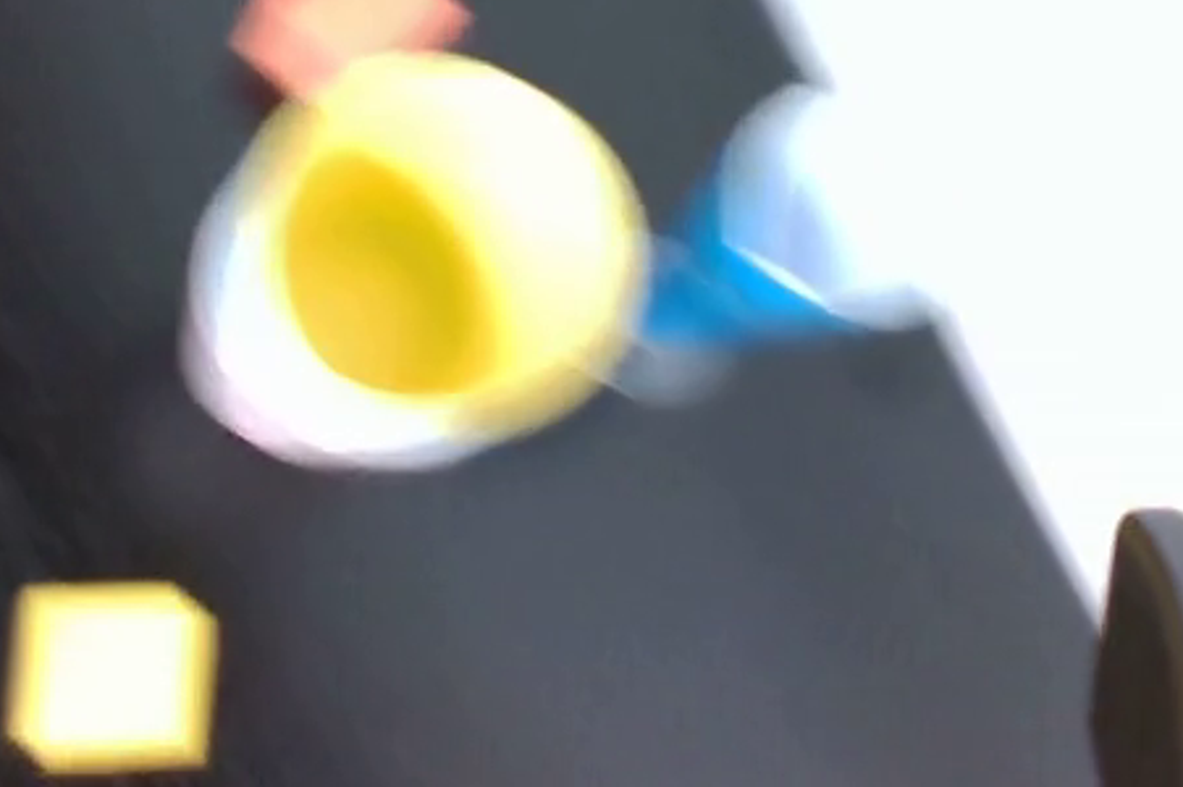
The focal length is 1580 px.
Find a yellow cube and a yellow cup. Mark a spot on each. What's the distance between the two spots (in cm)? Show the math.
Yellow cube: pixel (111, 659), depth ≈ 38.9 cm
Yellow cup: pixel (426, 247), depth ≈ 39.8 cm
Offset across the image ≈ 12.5 cm
Depth offset = 39.8 − 38.9 = 0.9 cm
Distance = √(offset across the image² + depth offset²) = √(12.5² + 0.9²) = 12.5 cm
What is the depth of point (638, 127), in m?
0.533
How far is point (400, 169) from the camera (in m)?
0.393
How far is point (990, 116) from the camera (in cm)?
56.3
